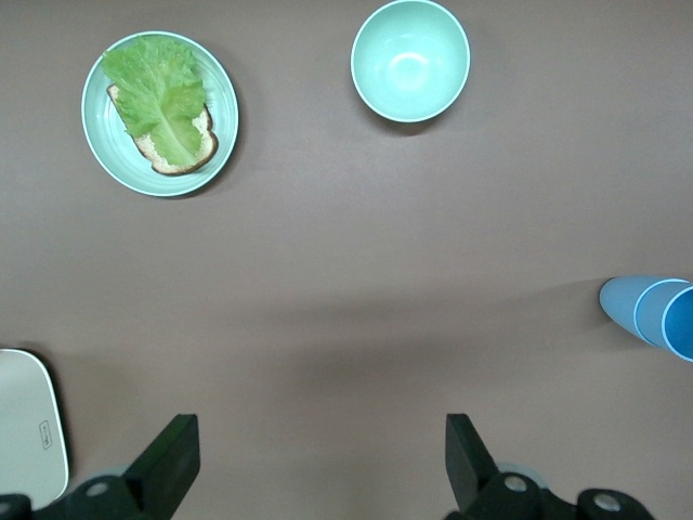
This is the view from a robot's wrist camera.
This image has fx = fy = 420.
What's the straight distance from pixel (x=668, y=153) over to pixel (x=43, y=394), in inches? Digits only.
35
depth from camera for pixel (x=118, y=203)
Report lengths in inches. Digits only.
22
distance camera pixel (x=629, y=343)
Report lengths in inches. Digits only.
22
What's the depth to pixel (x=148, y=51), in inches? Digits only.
20
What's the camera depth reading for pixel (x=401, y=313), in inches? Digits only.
22
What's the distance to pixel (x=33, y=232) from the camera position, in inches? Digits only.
22
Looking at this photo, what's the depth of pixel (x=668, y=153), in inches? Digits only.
21
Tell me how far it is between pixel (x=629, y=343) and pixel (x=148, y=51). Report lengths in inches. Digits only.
28
